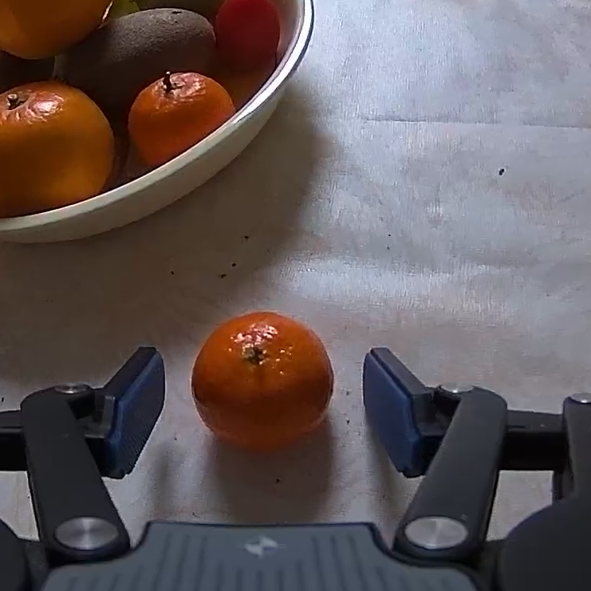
Prompt: Determine the physical width of the firmer mandarin. Roughly is fine. Say it as you would aloud.
Response: Three centimetres.

Prompt: In this picture, how far from the camera is the firmer mandarin? Roughly is fine. Say it as you would aloud.
Response: Thirteen centimetres.

